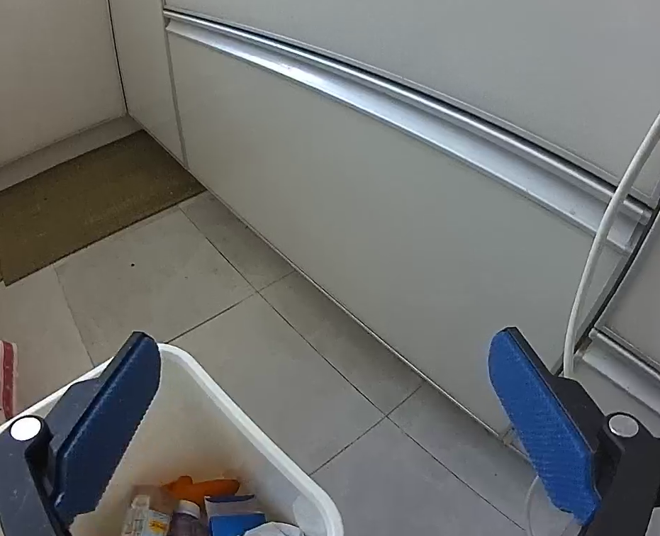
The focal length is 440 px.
Between the point at (x=651, y=7) and the point at (x=363, y=81), the one lying at greater depth is the point at (x=363, y=81).
The Euclidean distance from the point at (x=271, y=141) to the point at (x=497, y=489) measures 52.5 cm.
Looking at the point at (x=644, y=396) and the point at (x=271, y=141), what sits nearer the lens is the point at (x=644, y=396).
From the camera's viewpoint, the closer of the point at (x=315, y=436) and the point at (x=262, y=502) is the point at (x=262, y=502).
